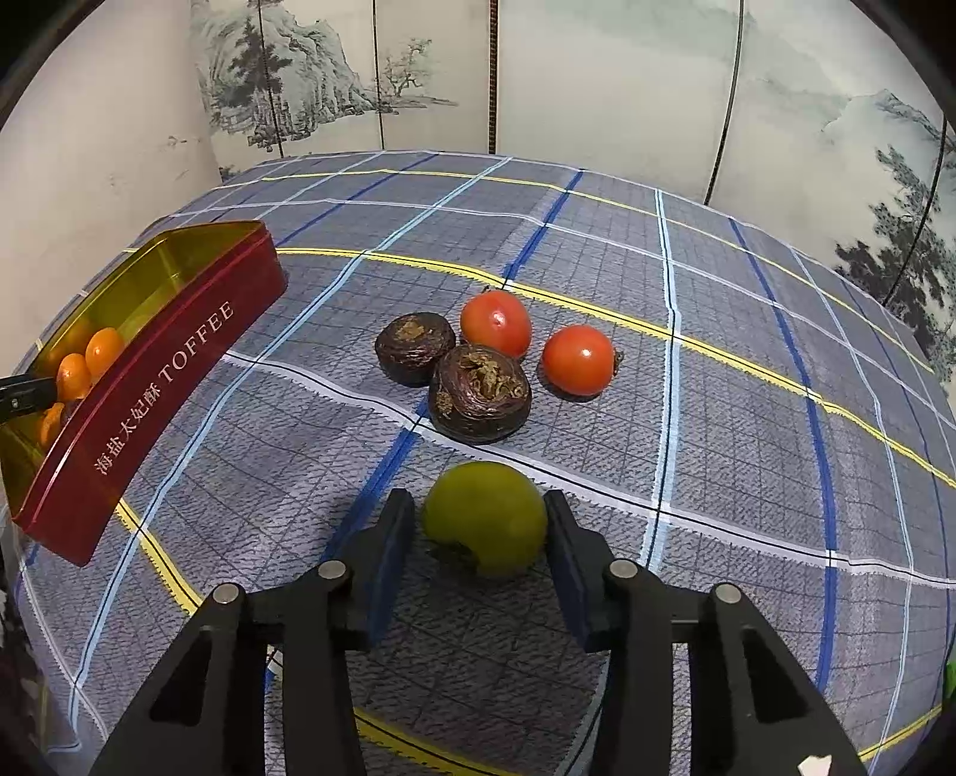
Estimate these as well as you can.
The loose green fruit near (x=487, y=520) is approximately four centimetres in width.
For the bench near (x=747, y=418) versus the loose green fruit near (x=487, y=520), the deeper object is the bench.
